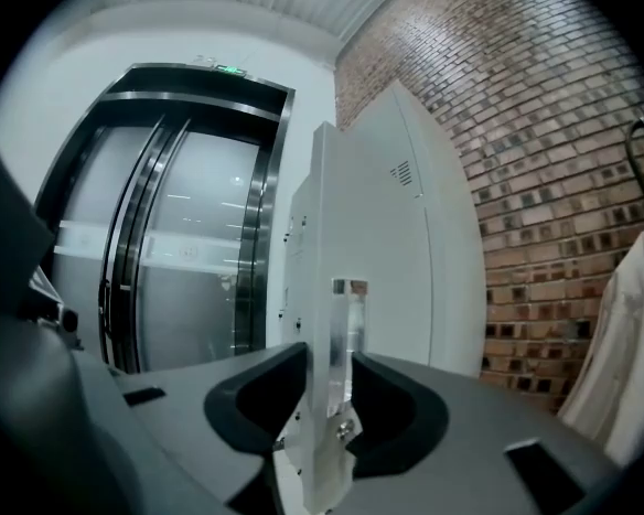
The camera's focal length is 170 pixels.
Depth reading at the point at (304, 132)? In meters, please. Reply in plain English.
Roughly 1.40 m from the viewpoint.
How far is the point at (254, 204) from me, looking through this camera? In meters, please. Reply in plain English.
It's roughly 1.25 m from the lens.
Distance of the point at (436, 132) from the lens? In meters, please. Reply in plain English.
Around 0.40 m.
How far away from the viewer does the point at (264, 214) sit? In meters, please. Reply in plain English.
Estimated at 1.06 m.
